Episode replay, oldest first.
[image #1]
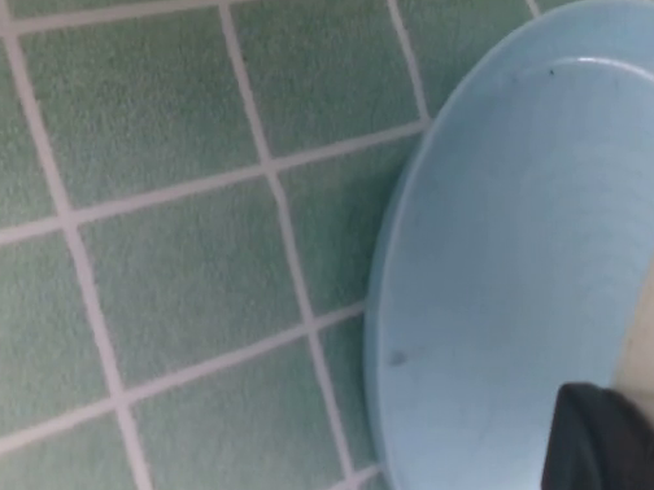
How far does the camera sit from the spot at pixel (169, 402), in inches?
Close to 6.0 inches.
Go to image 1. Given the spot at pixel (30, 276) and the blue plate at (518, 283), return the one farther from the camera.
The farther one is the blue plate at (518, 283).
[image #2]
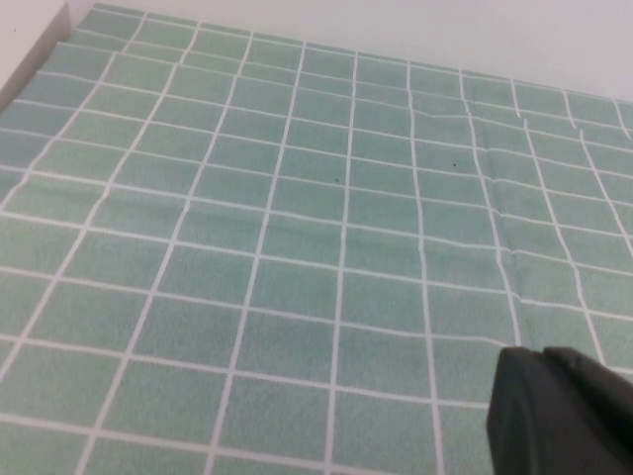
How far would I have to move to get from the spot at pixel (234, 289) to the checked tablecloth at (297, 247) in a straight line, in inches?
Estimated: 2.1 inches.
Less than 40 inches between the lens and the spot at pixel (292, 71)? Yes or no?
yes
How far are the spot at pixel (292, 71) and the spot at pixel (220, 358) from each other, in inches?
Around 12.7 inches, point to point.
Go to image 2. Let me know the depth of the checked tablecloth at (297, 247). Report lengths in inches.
Estimated at 14.5 inches.
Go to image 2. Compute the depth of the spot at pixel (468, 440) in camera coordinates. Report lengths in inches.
11.0 inches from the camera.
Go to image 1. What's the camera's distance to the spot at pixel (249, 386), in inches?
The spot at pixel (249, 386) sits about 6.3 inches away.
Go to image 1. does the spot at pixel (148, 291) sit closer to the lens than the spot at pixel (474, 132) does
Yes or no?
yes
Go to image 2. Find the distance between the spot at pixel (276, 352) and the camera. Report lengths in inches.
It's about 12.1 inches away.
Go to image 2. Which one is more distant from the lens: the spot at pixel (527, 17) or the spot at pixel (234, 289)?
The spot at pixel (527, 17), it's more distant.
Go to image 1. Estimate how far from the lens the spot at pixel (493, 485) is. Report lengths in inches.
It's about 7.2 inches away.
